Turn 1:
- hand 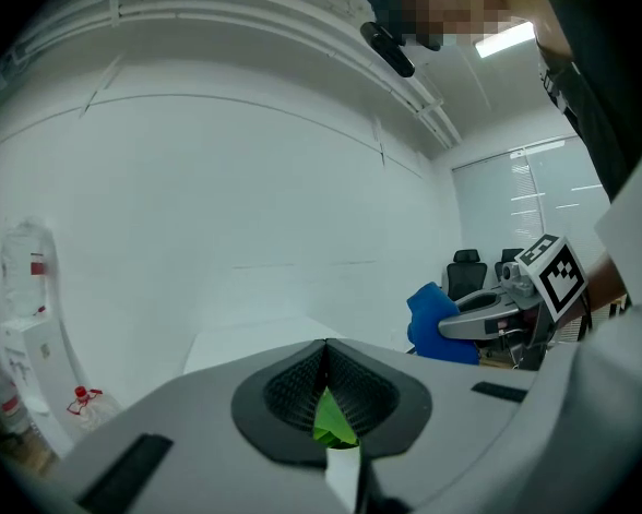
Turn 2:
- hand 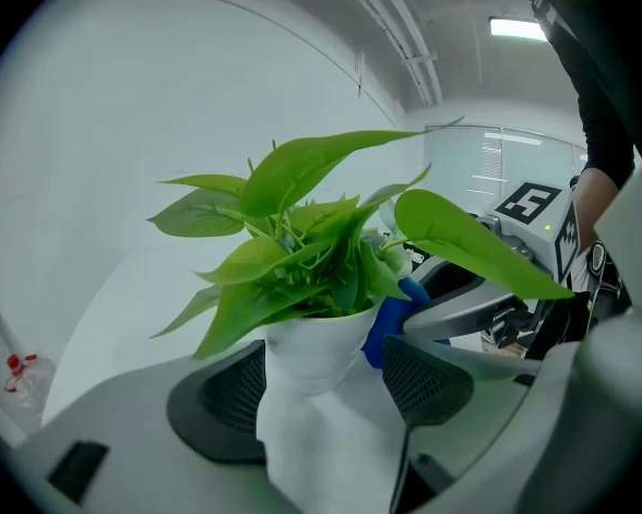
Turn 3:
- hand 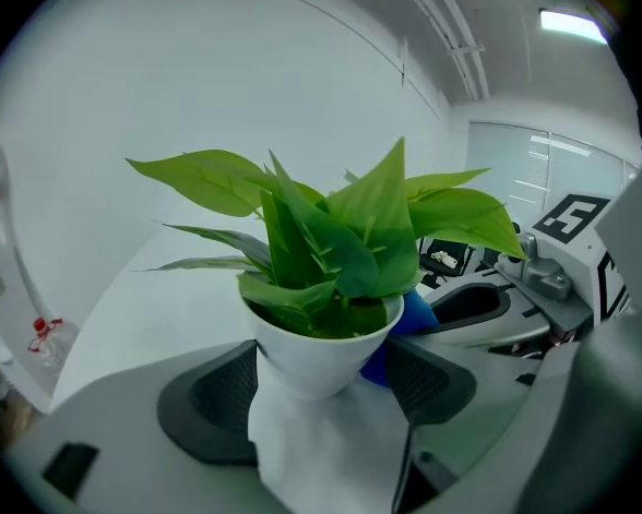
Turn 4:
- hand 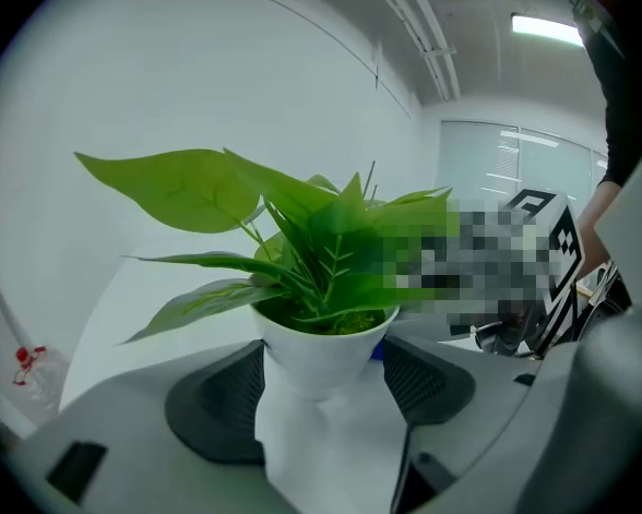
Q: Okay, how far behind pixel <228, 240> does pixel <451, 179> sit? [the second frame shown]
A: Approximately 96.8cm.
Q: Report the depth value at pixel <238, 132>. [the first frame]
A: Approximately 77.3cm.
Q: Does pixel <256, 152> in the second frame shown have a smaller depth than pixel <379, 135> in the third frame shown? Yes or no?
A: Yes.
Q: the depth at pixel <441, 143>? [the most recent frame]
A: Approximately 159.8cm.
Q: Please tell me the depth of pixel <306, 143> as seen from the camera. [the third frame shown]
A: Approximately 71.7cm.
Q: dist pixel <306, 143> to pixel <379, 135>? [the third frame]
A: Approximately 57.9cm.
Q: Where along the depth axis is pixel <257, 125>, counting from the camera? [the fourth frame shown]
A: Approximately 59.7cm.
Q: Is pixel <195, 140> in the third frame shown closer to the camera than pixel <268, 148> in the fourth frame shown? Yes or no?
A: Yes.
